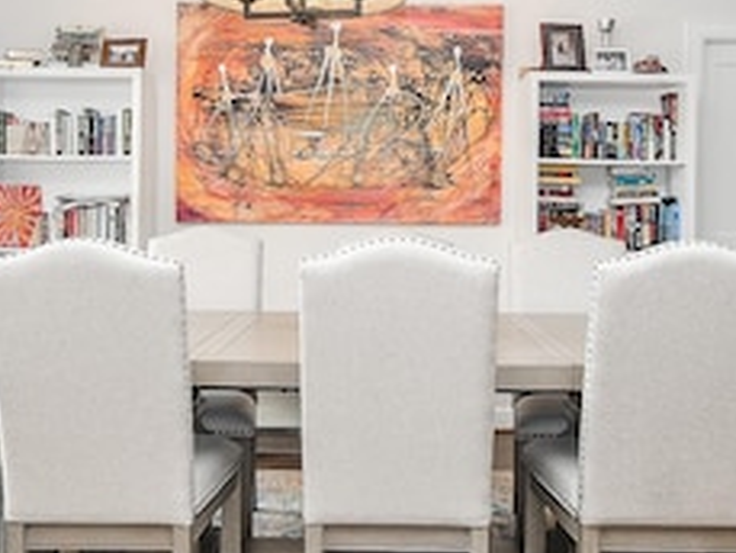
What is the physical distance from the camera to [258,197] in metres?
4.40

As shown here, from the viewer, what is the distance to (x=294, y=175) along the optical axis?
438cm

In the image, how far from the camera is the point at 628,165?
14.2 ft

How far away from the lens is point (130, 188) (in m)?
4.45

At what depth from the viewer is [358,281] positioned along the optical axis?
1.91m

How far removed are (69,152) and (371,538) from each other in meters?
2.90

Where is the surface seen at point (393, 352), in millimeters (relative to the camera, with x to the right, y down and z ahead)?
(57, 150, 1944)

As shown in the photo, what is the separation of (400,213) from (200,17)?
1.33 m

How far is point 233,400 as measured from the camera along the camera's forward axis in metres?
3.01

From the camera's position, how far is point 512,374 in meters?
2.08

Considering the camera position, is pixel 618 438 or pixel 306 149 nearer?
pixel 618 438

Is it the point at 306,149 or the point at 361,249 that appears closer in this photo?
the point at 361,249

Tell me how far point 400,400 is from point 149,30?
3039 mm

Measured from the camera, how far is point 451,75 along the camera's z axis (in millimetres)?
4331

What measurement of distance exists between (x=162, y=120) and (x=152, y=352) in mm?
2685

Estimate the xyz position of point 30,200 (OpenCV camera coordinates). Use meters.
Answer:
(-1.56, -0.37, 4.37)

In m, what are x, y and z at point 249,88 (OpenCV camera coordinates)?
(-0.56, -0.90, 4.35)

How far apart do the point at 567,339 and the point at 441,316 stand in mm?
733

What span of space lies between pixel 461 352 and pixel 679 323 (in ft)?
1.50

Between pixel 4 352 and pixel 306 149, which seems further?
pixel 306 149

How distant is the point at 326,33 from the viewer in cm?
431
